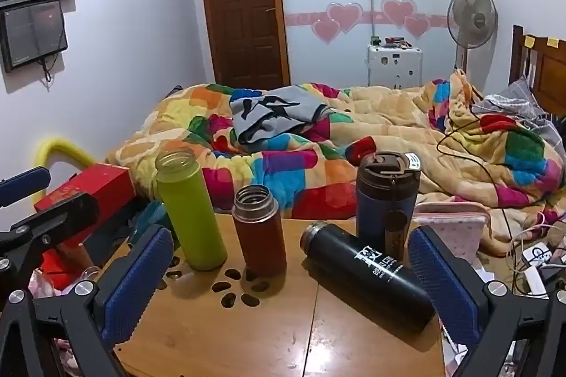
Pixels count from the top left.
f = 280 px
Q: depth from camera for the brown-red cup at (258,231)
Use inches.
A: ~13.1 inches.
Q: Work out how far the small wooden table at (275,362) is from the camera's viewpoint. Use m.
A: ~0.252 metres.
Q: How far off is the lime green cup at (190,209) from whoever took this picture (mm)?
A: ~339 millimetres.
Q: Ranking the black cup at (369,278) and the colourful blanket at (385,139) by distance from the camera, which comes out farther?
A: The colourful blanket.
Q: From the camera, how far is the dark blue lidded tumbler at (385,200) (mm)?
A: ~315 millimetres.
